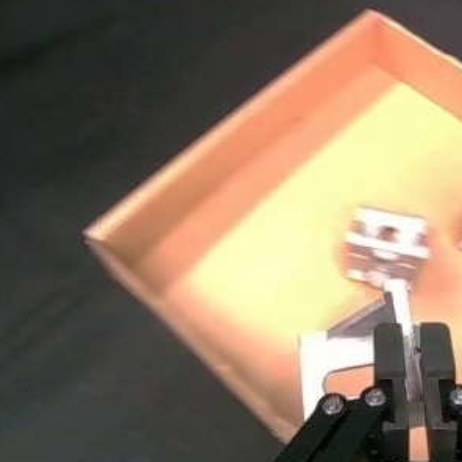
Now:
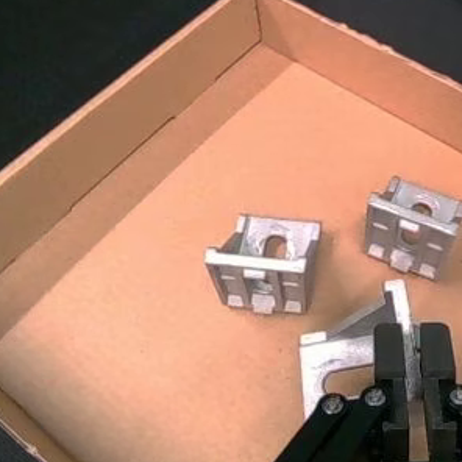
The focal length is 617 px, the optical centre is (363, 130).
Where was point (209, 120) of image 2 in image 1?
[332, 125]
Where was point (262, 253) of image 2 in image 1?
[382, 239]
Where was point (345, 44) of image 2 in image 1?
[451, 73]
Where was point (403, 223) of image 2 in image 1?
out of view
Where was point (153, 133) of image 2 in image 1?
[287, 131]
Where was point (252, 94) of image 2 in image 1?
[366, 106]
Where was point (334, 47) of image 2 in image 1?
[441, 74]
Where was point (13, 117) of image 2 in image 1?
[171, 107]
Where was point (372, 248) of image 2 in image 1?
out of view
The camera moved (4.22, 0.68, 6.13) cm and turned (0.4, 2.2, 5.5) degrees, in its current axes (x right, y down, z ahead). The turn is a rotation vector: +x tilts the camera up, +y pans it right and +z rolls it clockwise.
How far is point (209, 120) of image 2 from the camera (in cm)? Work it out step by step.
In image 1: (332, 125)
Lens distortion: small
Without the rotation = (332, 125) rotated by (-0.4, -2.2, -5.5) degrees = (308, 133)
Parallax in x = 308 - 209 = 99 px
Pixels from centre = 308 - 363 = -55 px
Depth = (focal length × move right - pixels from centre × move ahead) / parallax = (617 × 4.22 - (-55) × 6.13) / 99 = (2603.74 - (-337.15)) / 99 = 2940.89 / 99 = 29.7 cm
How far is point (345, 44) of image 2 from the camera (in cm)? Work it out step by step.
In image 1: (451, 73)
Lens distortion: small
Without the rotation = (451, 73) rotated by (-0.4, -2.2, -5.5) degrees = (421, 71)
Parallax in x = 421 - 345 = 76 px
Pixels from centre = 421 - 363 = 58 px
Depth = (focal length × move right - pixels from centre × move ahead) / parallax = (617 × 4.22 - 58 × 6.13) / 76 = (2603.74 - 355.54) / 76 = 2248.2 / 76 = 29.6 cm
